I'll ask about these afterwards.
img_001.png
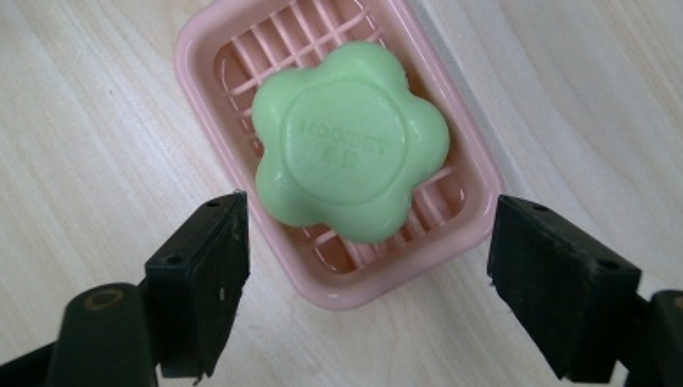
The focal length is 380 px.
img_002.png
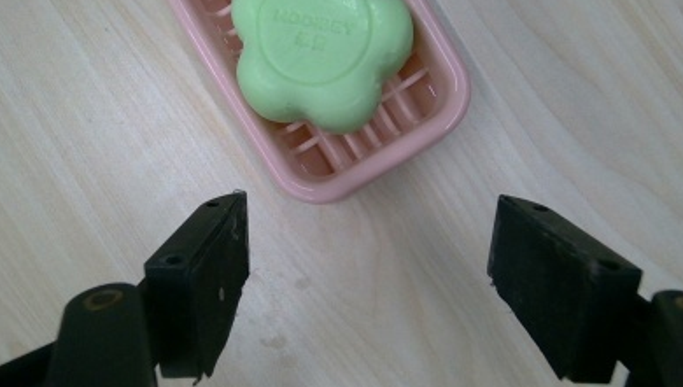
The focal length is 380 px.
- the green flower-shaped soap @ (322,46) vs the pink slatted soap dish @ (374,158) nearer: The green flower-shaped soap.
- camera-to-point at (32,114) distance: 18.9 centimeters.
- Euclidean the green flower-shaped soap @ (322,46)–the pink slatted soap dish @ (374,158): 4.5 centimeters.
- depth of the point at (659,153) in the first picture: 16.0 centimeters.
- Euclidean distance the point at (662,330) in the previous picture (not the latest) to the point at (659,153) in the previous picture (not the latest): 13.7 centimeters.
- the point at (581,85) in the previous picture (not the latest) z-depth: 16.0 centimeters.
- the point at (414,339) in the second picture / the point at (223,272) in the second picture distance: 12.8 centimeters.
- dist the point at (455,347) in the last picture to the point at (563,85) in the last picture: 12.9 centimeters.
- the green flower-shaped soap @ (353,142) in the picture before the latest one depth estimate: 11.6 centimeters.
